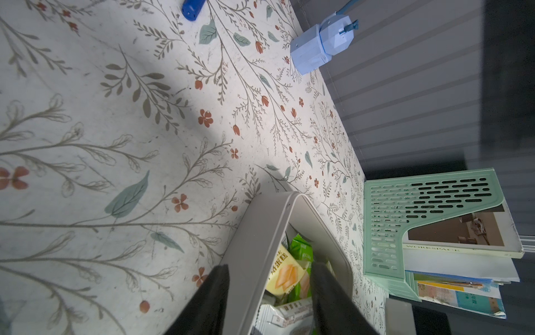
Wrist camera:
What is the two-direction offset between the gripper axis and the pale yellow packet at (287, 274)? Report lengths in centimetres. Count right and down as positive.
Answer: +2.1, +9.4
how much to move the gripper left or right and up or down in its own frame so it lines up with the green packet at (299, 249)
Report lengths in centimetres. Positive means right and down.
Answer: +4.2, +10.6
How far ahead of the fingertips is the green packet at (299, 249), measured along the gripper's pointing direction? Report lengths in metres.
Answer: 0.106
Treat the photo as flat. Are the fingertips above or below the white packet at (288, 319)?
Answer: above
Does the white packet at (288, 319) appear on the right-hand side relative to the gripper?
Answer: yes
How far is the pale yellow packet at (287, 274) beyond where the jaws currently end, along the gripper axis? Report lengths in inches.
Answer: 2.6
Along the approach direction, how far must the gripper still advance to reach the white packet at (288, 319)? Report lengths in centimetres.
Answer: 3.6
